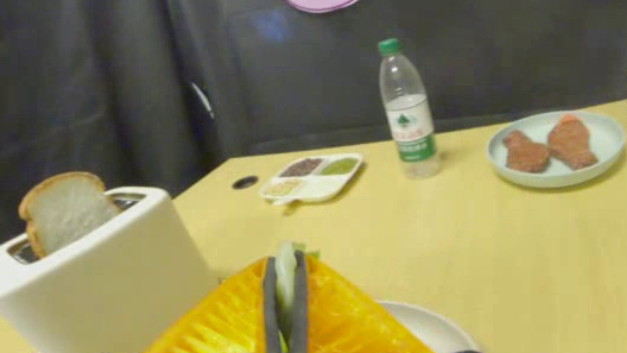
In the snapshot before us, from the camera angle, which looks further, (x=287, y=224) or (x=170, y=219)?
(x=287, y=224)

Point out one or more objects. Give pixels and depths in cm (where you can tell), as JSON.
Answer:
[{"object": "white toaster", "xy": [95, 284], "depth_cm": 28.1}, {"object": "water bottle", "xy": [406, 111]}, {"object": "table", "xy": [544, 262], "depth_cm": 33.5}, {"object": "small divided dish", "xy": [311, 176], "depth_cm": 67.9}]

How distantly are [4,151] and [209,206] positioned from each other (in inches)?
17.89

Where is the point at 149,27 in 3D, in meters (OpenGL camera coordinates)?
(-0.430, 0.429, -0.876)

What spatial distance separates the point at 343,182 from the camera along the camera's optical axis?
625 millimetres

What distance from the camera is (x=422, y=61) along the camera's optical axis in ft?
2.599

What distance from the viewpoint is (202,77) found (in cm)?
101.2

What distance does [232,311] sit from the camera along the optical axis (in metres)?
0.108

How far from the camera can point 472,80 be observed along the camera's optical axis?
2.507 ft

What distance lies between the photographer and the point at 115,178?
0.837m

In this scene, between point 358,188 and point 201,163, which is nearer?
point 358,188

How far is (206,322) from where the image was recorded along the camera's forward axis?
0.334 ft

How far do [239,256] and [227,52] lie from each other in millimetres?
694

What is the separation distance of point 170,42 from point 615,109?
108.2 cm

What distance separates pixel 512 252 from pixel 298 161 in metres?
0.482

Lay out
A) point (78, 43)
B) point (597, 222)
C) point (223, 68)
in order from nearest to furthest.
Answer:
point (597, 222)
point (78, 43)
point (223, 68)

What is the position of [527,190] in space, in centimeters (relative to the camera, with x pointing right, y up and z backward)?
(27.9, -3.3, -45.7)

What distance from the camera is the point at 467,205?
1.579 feet
